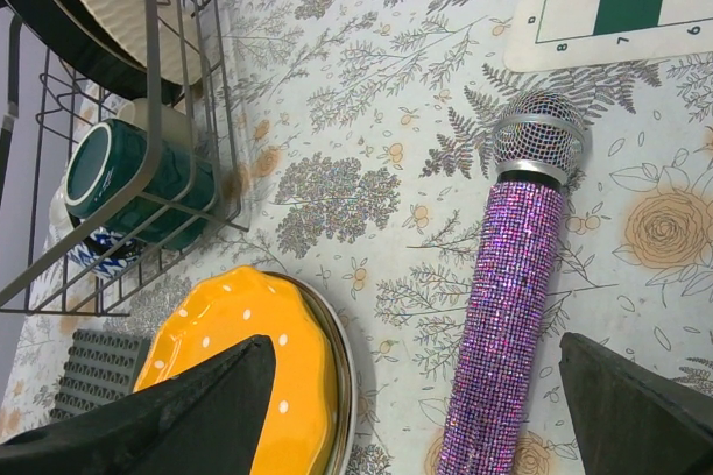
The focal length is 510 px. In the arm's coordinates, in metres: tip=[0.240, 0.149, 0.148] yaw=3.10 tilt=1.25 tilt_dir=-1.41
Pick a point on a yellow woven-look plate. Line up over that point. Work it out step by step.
Yellow woven-look plate: pixel (244, 303)
Going straight down, the gripper lands at: (561, 392)
Error right in the image ≈ -0.211 m
Error up in the image ≈ 0.073 m
Image right, in the arm's axes = (cos(yaw), sin(yaw)) = (cos(3.10), sin(3.10)) = (-0.999, 0.042)
Image up, in the arm's axes = (-sin(yaw), cos(yaw)) = (-0.042, -0.999)
Move = error right · image right + error up · image up = -0.211 · (-0.999, 0.042) + 0.073 · (-0.042, -0.999) = (0.208, -0.082) m
Target = tip + move = (0.240, 0.149) + (0.208, -0.082) = (0.448, 0.067) m
Distance to move = √(0.208² + (-0.082)²) = 0.224 m
Lined up to begin with (within 0.02 m)? 0.224 ≥ 0.02, so no
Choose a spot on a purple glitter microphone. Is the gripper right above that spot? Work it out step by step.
Purple glitter microphone: pixel (535, 134)
Going straight down, the gripper lands at: (561, 392)
Error right in the image ≈ 0.014 m (measured parallel to the ground, though from here the point appears left of the landing spot)
Error up in the image ≈ 0.125 m
Image right, in the arm's axes = (cos(yaw), sin(yaw)) = (cos(3.10), sin(3.10)) = (-0.999, 0.042)
Image up, in the arm's axes = (-sin(yaw), cos(yaw)) = (-0.042, -0.999)
Move = error right · image right + error up · image up = 0.014 · (-0.999, 0.042) + 0.125 · (-0.042, -0.999) = (-0.019, -0.124) m
Target = tip + move = (0.240, 0.149) + (-0.019, -0.124) = (0.221, 0.025) m
Distance to move = √((-0.019)² + (-0.124)²) = 0.125 m
Lined up (within 0.02 m)? 0.125 ≥ 0.02, so no
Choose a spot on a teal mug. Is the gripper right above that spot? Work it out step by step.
Teal mug: pixel (106, 160)
Going straight down, the gripper lands at: (561, 392)
Error right in the image ≈ -0.282 m
Error up in the image ≈ 0.174 m
Image right, in the arm's axes = (cos(yaw), sin(yaw)) = (cos(3.10), sin(3.10)) = (-0.999, 0.042)
Image up, in the arm's axes = (-sin(yaw), cos(yaw)) = (-0.042, -0.999)
Move = error right · image right + error up · image up = -0.282 · (-0.999, 0.042) + 0.174 · (-0.042, -0.999) = (0.274, -0.186) m
Target = tip + move = (0.240, 0.149) + (0.274, -0.186) = (0.514, -0.037) m
Distance to move = √(0.274² + (-0.186)²) = 0.331 m
Lined up (within 0.02 m)? 0.331 ≥ 0.02, so no
